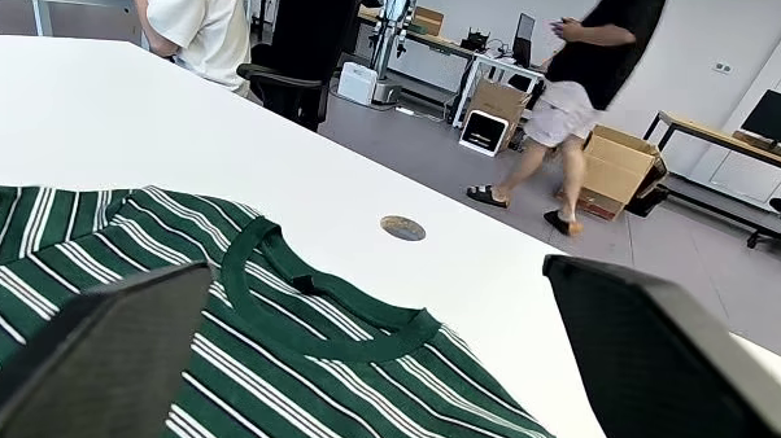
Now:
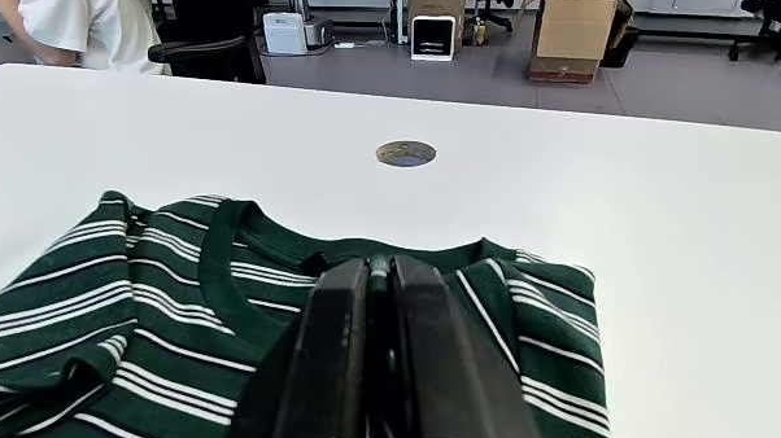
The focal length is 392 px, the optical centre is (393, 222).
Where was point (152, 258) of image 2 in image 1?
[195, 238]
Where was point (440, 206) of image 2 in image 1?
[411, 277]
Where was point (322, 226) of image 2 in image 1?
[318, 258]
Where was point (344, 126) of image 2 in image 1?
[367, 189]
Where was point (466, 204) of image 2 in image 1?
[431, 282]
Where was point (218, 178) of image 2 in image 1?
[257, 194]
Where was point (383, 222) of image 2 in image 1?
[363, 272]
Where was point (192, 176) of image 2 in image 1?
[239, 186]
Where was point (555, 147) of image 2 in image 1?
[520, 265]
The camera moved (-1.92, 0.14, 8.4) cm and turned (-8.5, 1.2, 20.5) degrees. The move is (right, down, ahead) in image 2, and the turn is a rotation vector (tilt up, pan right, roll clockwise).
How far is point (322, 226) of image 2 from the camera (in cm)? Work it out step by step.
Match in image 1: (318, 258)
Lens distortion: small
Corrected for the turn = (318, 258) rotated by (8.5, -1.2, -20.5) degrees = (317, 226)
Parallax in x = 317 - 322 = -5 px, too small to triangulate
Depth by eye: about 28.1 cm
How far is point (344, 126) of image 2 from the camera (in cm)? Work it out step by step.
Match in image 1: (367, 189)
Lens distortion: small
Corrected for the turn = (367, 189) rotated by (8.5, -1.2, -20.5) degrees = (338, 143)
Parallax in y = 143 - 126 = 17 px
Pixels from centre = 143 - 222 = -79 px
Depth = (focal length * move down - pixels from centre * move ahead) / parallax = (392 * 0.14 - (-79) * 8.4) / 17 = (54.88 - (-663.6)) / 17 = 718.48 / 17 = 42.3 cm
